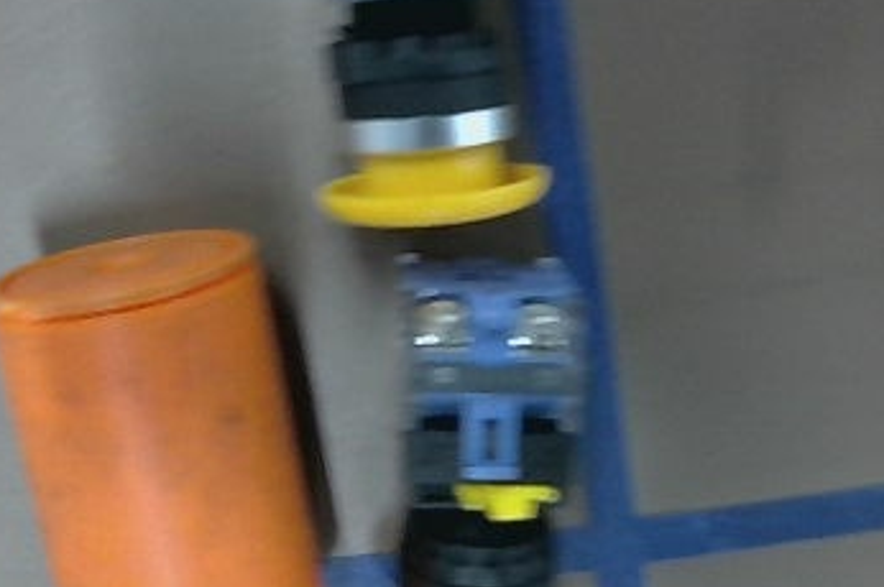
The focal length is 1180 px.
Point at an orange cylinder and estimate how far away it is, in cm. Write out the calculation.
Pixel: (139, 343)
Endpoints: (43, 520), (300, 466)
Apparent span = sqrt((300 - 43)**2 + (520 - 466)**2) = 263 px
Real span ~ 4.4 cm
Distance = focal length * real span / apparent span = 1180 * 4.4 / 263 = 19.7 cm
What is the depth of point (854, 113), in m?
0.22
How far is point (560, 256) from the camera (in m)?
0.23
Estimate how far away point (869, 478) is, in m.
0.24
